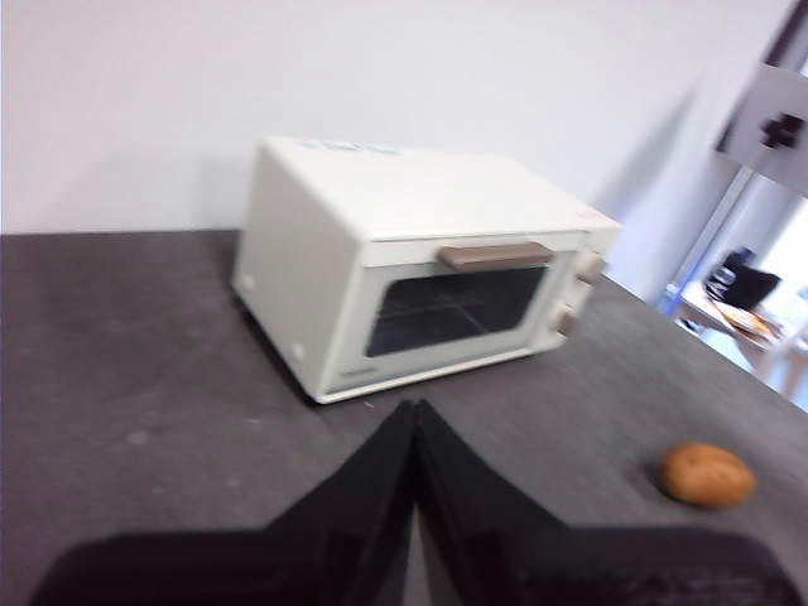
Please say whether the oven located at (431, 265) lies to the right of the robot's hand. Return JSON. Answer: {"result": true}
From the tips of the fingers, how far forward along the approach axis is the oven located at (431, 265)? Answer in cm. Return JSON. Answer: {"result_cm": 37.4}
